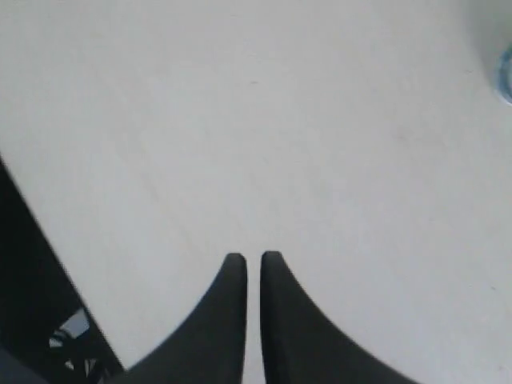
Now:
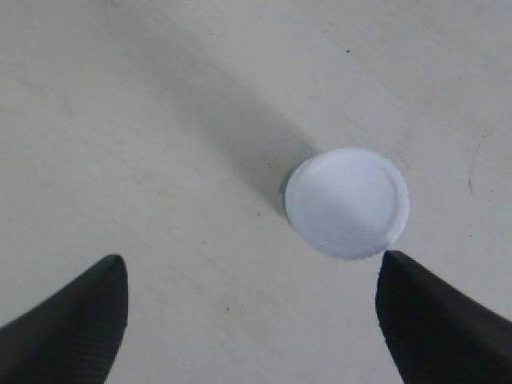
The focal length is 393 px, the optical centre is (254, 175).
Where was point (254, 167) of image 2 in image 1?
[476, 28]
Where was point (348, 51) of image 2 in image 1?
out of view
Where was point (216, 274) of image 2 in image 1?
[404, 109]
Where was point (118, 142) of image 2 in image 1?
out of view
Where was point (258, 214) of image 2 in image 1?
[462, 71]
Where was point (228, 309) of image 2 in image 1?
[403, 140]
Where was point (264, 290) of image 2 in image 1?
[439, 135]
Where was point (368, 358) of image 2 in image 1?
[500, 218]
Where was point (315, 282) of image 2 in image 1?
[485, 144]
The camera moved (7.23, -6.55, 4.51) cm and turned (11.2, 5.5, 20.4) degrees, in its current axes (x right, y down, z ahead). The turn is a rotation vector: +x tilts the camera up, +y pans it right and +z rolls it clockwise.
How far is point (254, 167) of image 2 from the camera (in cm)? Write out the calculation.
Match in image 1: (476, 28)
Lens distortion: small
With the camera's turn undone = (476, 28) rotated by (-11.2, -5.5, -20.4) degrees = (372, 60)
Parallax in x = 372 − 254 = 118 px
Pixels from centre = 372 − 254 = 118 px
Depth = (focal length × move right − pixels from centre × move ahead) / parallax = (393 × 7.23 − 118 × 4.51) / 118 = (2841.39 − 532.18) / 118 = 2309.21 / 118 = 19.6 cm
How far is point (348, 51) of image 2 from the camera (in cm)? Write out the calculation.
Match in image 1: out of view, so can't triangulate
Estimated depth ≈ 20.0 cm
